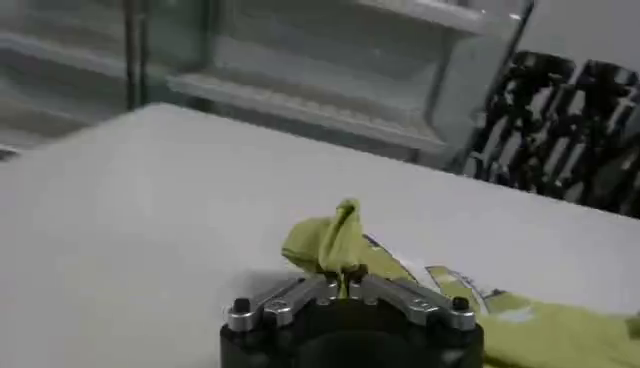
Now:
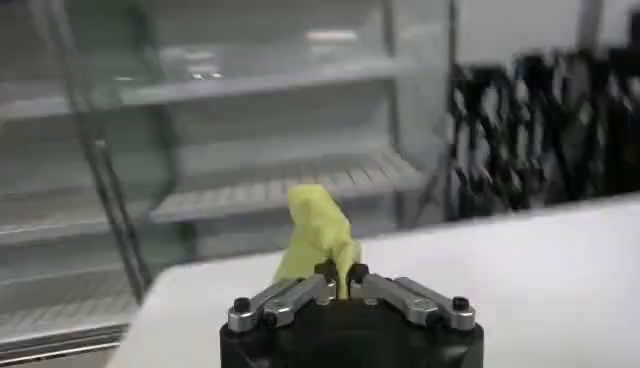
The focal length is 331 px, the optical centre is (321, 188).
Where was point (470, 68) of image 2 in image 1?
[536, 57]
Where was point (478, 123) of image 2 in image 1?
[519, 120]
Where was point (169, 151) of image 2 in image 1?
[206, 34]
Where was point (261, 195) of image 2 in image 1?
[281, 102]
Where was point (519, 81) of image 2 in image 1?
[578, 93]
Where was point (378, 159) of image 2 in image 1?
[405, 119]
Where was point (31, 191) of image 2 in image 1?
[66, 24]
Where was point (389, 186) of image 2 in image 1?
[406, 140]
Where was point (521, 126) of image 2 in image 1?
[563, 138]
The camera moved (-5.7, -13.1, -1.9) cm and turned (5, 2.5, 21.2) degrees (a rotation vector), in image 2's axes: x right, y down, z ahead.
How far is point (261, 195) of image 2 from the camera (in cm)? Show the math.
Same point in image 1: (281, 102)
Lens distortion: small
Corrected for the turn = (281, 102) rotated by (-5, -2.5, -21.2) degrees = (244, 154)
Disparity in y = 154 - 195 = -41 px
Pixels from centre = 154 - 188 = -34 px
Depth = (focal length * move down - pixels from centre * move ahead) / disparity = (331 * (-13.1) - (-34) * (-1.9)) / (-41) = (-4336.1 - 64.6) / (-41) = -4400.7 / (-41) = 107.3 cm
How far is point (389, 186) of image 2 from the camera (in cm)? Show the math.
Same point in image 1: (406, 140)
Lens distortion: small
Corrected for the turn = (406, 140) rotated by (-5, -2.5, -21.2) degrees = (373, 145)
Disparity in y = 145 - 186 = -41 px
Pixels from centre = 145 - 188 = -43 px
Depth = (focal length * move down - pixels from centre * move ahead) / disparity = (331 * (-13.1) - (-43) * (-1.9)) / (-41) = (-4336.1 - 81.7) / (-41) = -4417.8 / (-41) = 107.8 cm
